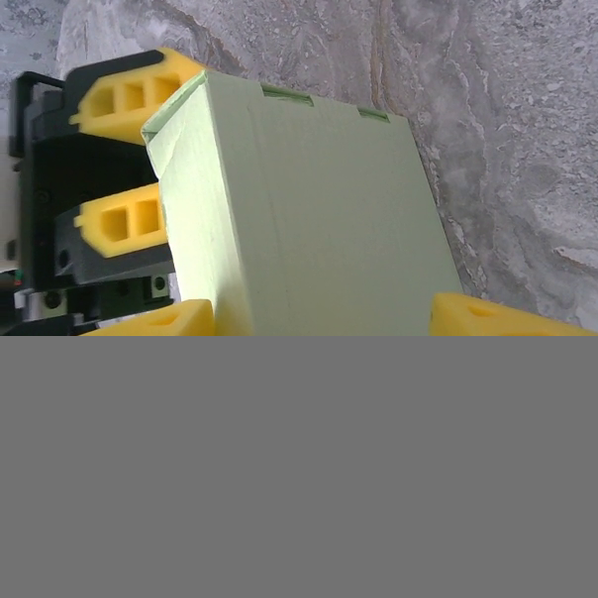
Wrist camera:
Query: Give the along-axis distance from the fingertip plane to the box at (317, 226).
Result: 0.8 inches
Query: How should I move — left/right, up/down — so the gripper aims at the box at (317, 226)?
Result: Left: 0.0 inches, then up: 0.5 inches
